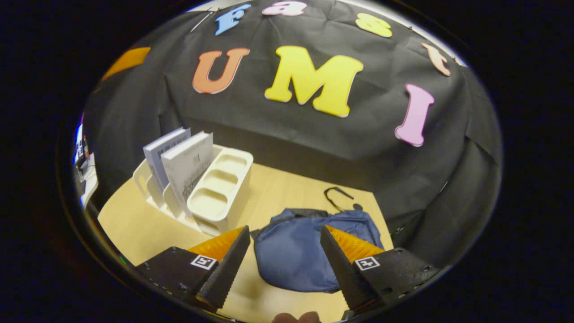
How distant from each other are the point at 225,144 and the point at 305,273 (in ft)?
2.28

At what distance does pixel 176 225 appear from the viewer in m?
0.31

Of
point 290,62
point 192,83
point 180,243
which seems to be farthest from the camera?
point 192,83

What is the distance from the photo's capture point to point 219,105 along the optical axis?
57.4 cm

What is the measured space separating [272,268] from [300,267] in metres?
0.07

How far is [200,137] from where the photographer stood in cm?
32.8

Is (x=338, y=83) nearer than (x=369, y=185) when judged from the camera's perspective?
Yes

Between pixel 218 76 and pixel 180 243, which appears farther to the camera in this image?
pixel 218 76

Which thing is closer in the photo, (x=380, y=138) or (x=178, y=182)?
(x=178, y=182)

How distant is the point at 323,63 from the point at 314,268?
781 mm

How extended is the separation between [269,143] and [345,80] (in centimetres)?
45.3

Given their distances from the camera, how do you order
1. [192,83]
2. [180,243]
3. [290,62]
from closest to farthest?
[180,243]
[290,62]
[192,83]

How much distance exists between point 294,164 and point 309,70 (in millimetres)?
487

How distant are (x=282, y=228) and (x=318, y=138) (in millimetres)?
417

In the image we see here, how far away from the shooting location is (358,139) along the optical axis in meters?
0.54

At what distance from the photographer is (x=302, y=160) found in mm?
653

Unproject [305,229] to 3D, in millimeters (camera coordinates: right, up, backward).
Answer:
(52, -219, -392)

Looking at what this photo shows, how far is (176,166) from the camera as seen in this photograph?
0.807 feet

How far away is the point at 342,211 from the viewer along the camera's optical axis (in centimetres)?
49.3

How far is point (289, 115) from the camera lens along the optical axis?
56.5cm

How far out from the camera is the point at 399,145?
0.50m

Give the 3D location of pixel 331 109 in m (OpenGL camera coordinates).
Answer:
(0.173, 0.251, -0.518)

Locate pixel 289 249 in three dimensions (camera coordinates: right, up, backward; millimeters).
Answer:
(6, -260, -330)
